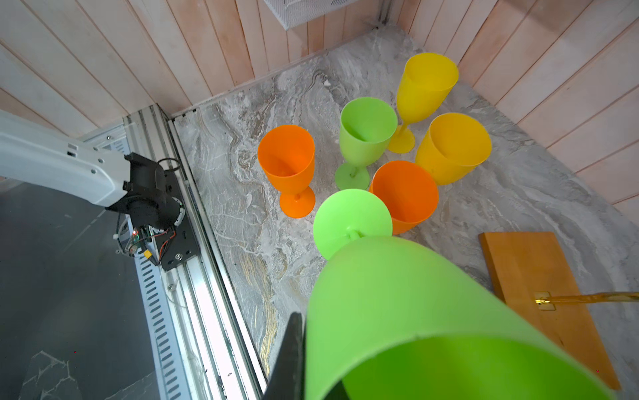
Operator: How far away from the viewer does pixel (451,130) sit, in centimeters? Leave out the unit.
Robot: 34.8
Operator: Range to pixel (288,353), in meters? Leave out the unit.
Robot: 0.066
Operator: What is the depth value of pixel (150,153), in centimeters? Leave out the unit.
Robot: 53.0
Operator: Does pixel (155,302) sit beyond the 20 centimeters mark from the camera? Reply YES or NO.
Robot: YES
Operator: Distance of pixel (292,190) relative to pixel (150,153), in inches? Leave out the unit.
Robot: 15.8
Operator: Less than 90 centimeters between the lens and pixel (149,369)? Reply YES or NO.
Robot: YES
